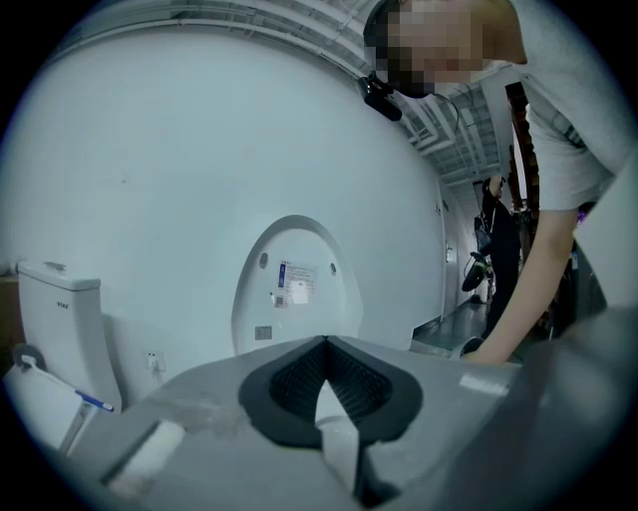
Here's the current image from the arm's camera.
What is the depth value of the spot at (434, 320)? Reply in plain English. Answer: 139.0 cm from the camera.
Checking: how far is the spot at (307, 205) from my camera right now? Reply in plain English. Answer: Estimated at 61.4 cm.
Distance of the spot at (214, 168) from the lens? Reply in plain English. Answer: Roughly 42.7 cm from the viewpoint.
